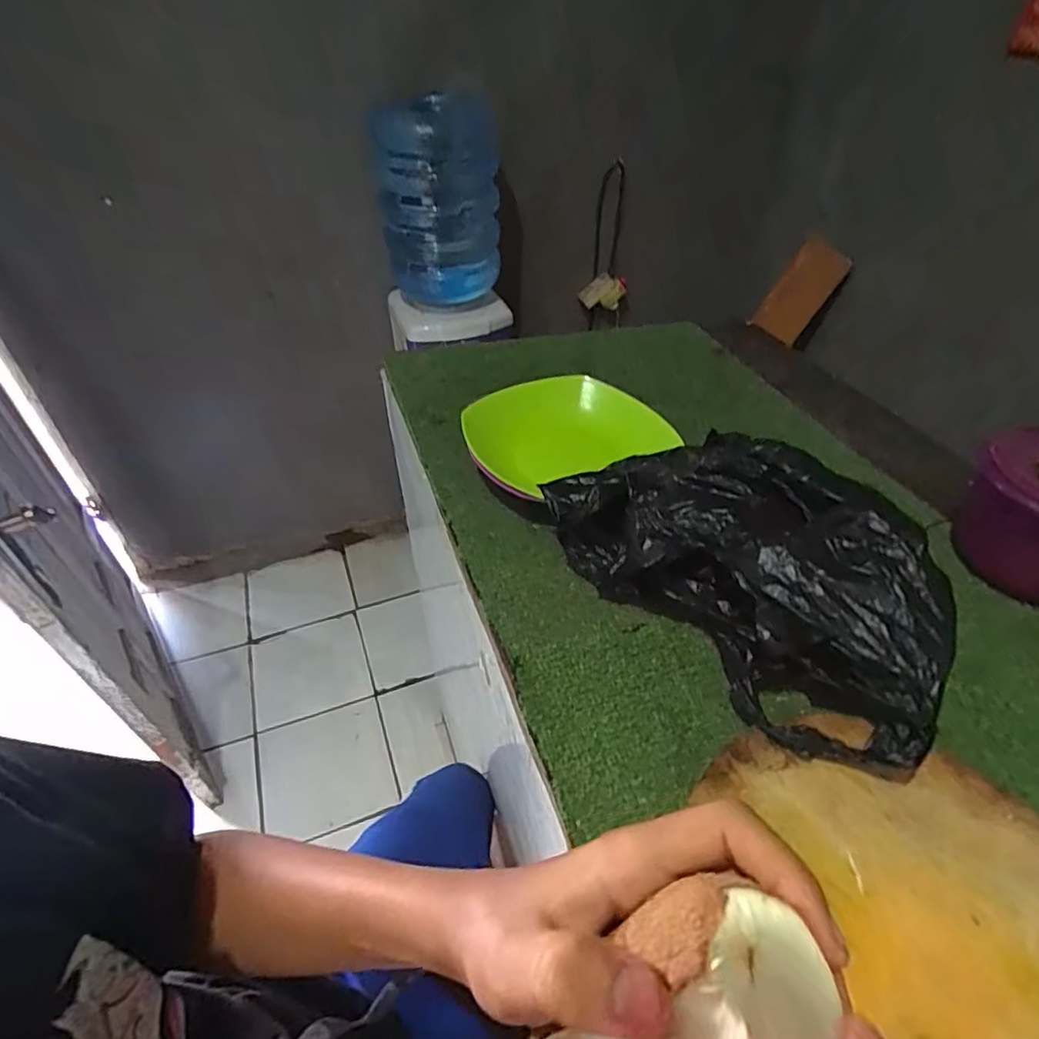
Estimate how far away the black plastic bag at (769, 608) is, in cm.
44.0
